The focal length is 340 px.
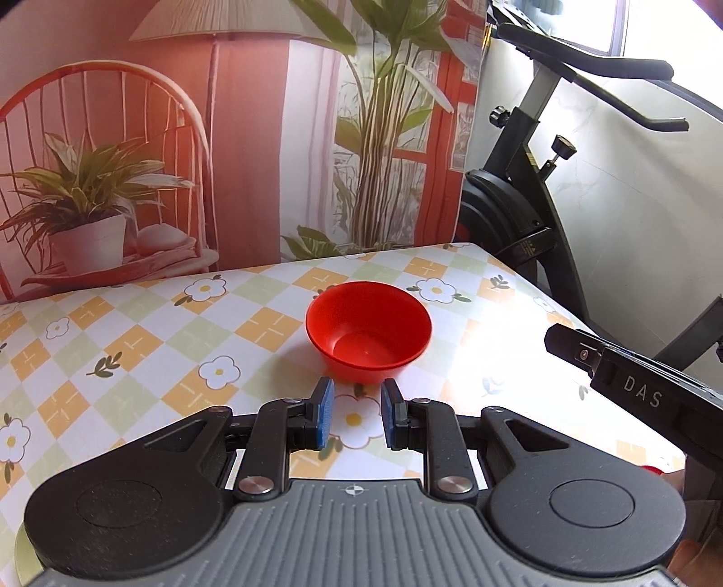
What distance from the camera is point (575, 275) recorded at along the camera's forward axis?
0.61 metres

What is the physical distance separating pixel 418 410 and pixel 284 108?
19.31 inches

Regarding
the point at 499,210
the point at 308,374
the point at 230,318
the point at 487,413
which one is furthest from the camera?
the point at 499,210

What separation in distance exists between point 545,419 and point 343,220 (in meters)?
0.48

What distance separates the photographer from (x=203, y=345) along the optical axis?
1.110ft

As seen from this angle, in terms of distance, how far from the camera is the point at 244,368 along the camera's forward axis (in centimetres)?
32.1

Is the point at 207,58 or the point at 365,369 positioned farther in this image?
the point at 207,58

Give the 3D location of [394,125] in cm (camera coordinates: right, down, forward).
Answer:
(7.0, -32.0, 53.9)

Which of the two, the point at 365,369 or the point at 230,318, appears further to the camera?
the point at 230,318

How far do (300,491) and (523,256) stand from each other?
29.18 inches

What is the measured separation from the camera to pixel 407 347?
1.109ft

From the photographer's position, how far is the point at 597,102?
618 mm

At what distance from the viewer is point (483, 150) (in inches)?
29.67

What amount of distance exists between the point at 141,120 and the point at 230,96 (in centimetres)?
13.2

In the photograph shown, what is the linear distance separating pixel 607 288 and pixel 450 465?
39.71 inches

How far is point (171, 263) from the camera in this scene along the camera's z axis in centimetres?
51.1

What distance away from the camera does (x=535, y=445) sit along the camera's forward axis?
0.249 ft

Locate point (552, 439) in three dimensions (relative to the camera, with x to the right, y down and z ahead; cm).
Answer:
(5.2, 3.5, 7.2)

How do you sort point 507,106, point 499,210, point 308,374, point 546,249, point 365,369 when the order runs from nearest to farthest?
1. point 365,369
2. point 308,374
3. point 546,249
4. point 499,210
5. point 507,106

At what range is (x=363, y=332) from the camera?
0.37 metres

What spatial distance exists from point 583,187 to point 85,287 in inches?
46.86

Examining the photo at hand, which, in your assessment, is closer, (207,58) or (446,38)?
(207,58)

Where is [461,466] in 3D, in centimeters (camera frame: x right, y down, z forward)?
(2.3, 3.5, 6.5)
